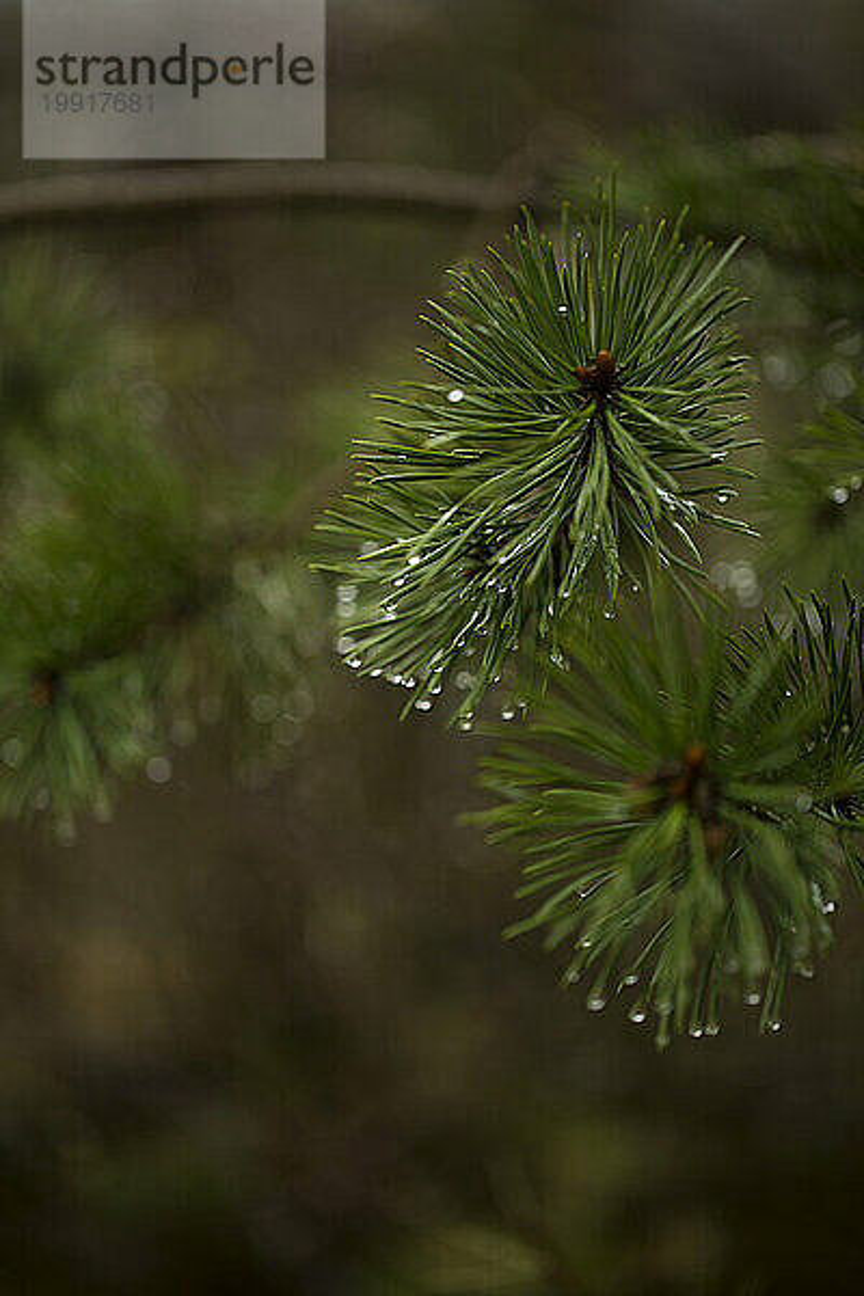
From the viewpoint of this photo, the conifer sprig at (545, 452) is 0.39 m away.
